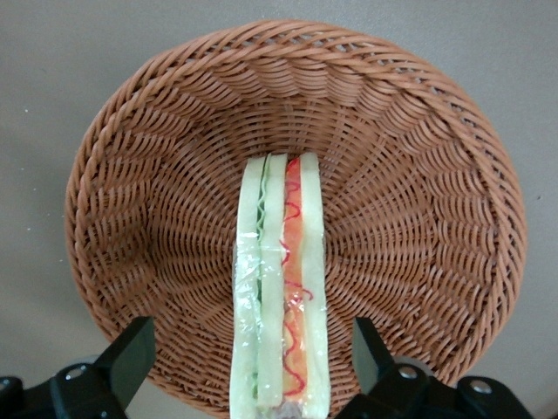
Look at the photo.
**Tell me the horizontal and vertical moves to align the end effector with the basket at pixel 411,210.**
105 mm to the right and 41 mm up to line up with the basket at pixel 411,210.

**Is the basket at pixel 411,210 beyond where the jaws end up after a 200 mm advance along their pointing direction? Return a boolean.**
False

